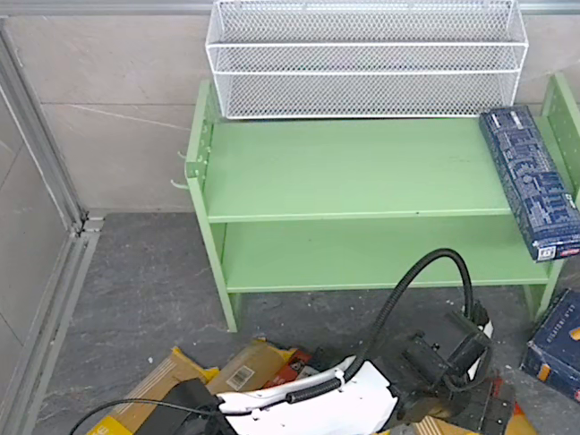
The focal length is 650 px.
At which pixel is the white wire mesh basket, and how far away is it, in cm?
(258, 70), 101.9 cm
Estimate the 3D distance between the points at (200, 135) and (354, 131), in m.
0.236
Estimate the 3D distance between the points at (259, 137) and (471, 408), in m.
0.488
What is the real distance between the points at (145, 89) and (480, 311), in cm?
65.3
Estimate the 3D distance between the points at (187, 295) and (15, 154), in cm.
36.2
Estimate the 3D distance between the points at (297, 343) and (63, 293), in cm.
44.0
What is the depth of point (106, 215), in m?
1.234
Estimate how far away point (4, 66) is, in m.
0.989
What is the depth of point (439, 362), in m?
0.684
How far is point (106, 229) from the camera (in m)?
1.219
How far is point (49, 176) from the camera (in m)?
1.167
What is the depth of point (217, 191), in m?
0.871
